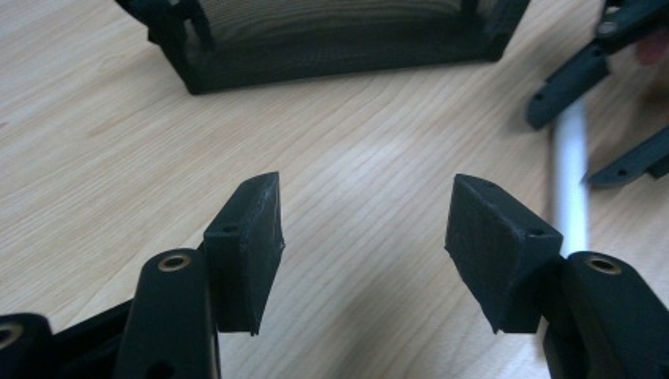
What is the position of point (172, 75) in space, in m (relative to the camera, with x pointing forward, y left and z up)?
(0.228, 0.109, 0.077)

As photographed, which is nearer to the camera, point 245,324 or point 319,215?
point 245,324

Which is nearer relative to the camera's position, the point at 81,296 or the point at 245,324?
the point at 245,324

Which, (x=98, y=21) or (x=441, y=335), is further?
(x=98, y=21)

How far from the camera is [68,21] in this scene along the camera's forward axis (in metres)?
0.275

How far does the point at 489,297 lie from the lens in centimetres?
7.2

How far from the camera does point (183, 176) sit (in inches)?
7.23

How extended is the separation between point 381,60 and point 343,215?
102 mm

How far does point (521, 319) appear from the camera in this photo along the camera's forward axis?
0.215 feet

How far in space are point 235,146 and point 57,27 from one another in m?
0.212

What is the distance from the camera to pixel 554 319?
0.061 m

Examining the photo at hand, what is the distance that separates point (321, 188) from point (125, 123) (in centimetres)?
13.2

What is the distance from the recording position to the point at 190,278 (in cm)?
6.3

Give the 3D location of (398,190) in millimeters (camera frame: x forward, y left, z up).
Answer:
(168, -31, 0)

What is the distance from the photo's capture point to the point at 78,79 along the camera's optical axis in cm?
23.4

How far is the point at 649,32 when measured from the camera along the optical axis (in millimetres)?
150

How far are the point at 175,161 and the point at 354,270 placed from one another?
116mm
